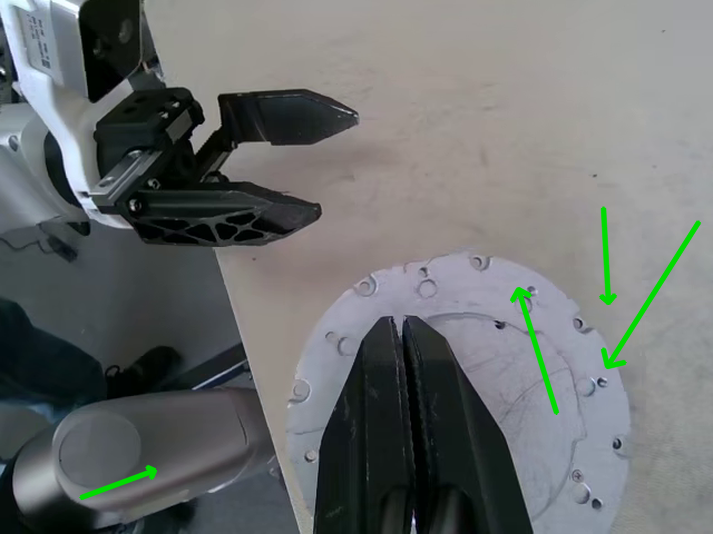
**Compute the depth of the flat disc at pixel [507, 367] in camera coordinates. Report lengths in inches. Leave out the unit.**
4.1

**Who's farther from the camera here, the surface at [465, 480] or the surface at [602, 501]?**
surface at [602, 501]

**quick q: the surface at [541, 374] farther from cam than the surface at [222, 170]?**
no

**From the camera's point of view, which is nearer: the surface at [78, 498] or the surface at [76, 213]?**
surface at [76, 213]

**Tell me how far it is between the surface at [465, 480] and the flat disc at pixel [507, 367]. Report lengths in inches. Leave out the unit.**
2.0

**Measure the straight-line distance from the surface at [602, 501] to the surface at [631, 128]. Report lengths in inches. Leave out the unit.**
7.6

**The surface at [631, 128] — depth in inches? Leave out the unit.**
8.6

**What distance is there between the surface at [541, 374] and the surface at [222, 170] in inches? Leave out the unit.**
8.7

